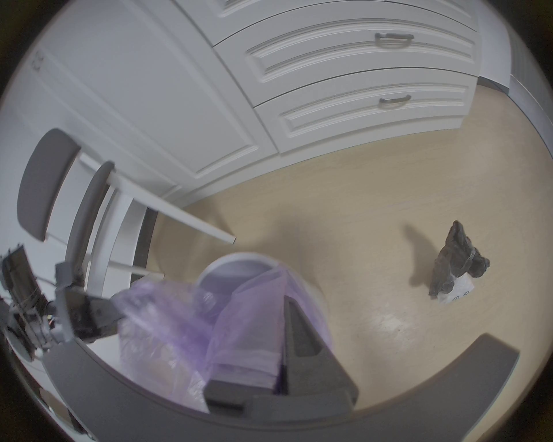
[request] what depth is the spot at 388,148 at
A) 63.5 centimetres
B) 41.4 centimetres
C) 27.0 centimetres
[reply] B
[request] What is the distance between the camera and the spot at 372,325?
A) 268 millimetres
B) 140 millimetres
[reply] A
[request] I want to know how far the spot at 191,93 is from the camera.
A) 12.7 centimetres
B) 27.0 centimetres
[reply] B
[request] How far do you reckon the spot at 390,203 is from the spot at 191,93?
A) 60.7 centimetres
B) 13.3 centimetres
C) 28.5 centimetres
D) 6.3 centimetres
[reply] A
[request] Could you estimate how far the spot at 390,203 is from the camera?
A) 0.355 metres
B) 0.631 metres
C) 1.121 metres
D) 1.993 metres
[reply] A
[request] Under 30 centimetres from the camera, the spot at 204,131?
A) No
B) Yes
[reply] A
